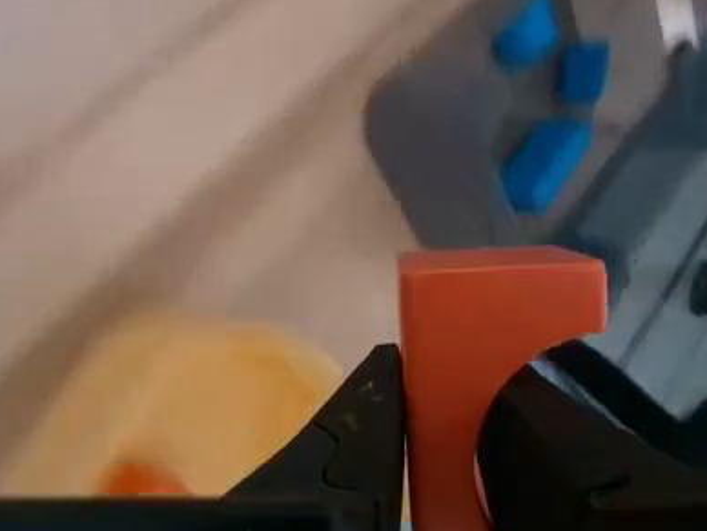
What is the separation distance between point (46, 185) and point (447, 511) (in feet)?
0.583

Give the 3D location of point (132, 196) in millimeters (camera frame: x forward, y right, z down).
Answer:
(220, -81, -25)

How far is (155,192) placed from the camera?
8.87 inches

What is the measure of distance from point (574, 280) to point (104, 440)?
0.201m

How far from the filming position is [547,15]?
334mm

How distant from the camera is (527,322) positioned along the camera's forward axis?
8.1 centimetres

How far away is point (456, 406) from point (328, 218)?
7.88 inches

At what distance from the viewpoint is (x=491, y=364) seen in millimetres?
82

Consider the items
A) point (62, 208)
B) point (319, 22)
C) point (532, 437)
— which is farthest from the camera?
point (319, 22)

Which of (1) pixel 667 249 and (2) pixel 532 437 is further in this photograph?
(1) pixel 667 249

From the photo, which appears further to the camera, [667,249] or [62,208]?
[667,249]

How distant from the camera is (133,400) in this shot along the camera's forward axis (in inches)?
9.09

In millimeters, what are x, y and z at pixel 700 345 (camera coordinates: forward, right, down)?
(2332, 1415, 326)

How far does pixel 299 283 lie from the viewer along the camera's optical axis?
0.895 feet

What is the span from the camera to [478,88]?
1.055ft

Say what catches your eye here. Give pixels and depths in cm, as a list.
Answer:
- small red-orange wooden block [491,367]: 8.2 cm

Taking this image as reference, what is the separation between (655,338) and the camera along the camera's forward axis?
2.143 meters
